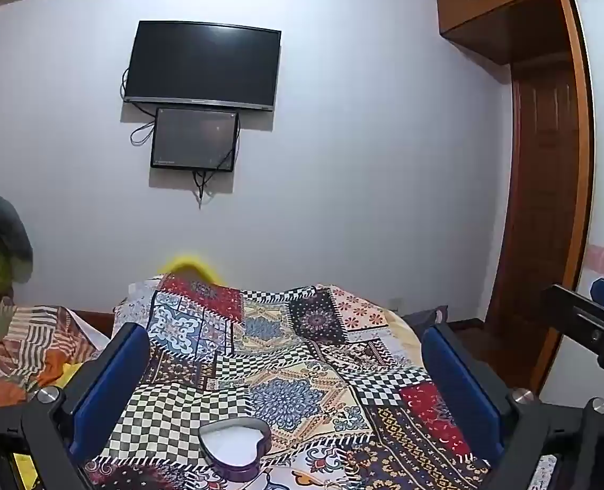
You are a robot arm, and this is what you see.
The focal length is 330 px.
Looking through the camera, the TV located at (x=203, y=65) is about 131.2 cm away.
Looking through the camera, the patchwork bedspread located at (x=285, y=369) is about 59.1 cm away.
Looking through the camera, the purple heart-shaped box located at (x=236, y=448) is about 36.2 cm away.
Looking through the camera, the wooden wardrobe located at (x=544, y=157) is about 162.5 cm away.
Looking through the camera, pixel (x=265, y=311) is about 96.4 cm away.
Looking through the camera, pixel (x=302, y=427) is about 42.7 cm away.
